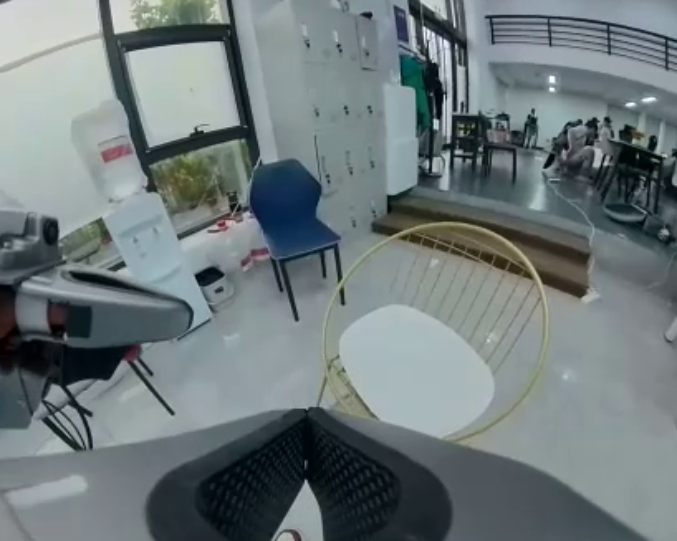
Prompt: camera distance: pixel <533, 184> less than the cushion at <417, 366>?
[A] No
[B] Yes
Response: [A] No

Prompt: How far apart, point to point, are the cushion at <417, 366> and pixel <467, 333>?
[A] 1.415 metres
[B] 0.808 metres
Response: [B] 0.808 metres

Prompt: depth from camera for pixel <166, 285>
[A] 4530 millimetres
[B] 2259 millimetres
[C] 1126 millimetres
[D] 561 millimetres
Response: [C] 1126 millimetres

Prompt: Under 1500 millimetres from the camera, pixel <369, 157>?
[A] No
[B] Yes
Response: [A] No

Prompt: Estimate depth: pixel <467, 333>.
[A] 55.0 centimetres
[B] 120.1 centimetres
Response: [B] 120.1 centimetres

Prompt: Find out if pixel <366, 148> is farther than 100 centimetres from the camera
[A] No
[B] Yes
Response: [B] Yes

